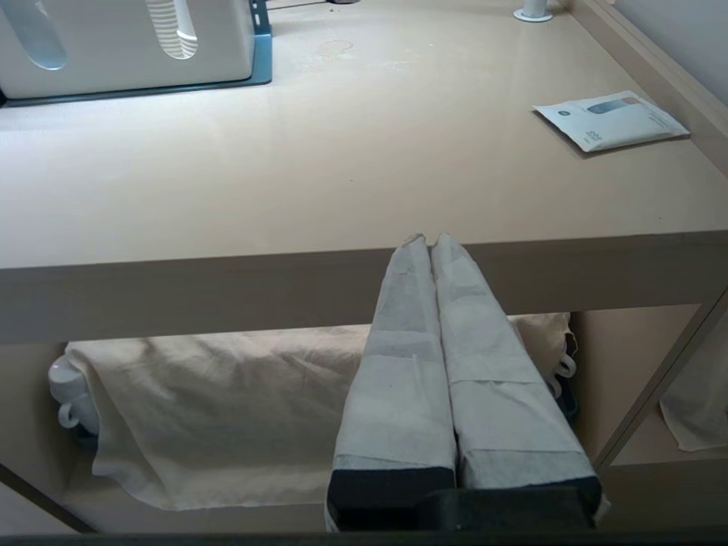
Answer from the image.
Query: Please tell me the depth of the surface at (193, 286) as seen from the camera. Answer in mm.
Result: ~397 millimetres
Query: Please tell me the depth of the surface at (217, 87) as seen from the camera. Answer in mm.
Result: ~574 millimetres
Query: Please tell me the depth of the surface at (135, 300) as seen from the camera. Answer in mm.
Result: ~408 millimetres
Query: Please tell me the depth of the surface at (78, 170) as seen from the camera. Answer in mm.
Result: ~468 millimetres
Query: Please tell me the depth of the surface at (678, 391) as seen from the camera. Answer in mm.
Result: ~754 millimetres
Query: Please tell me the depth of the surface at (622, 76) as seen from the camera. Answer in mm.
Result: ~561 millimetres
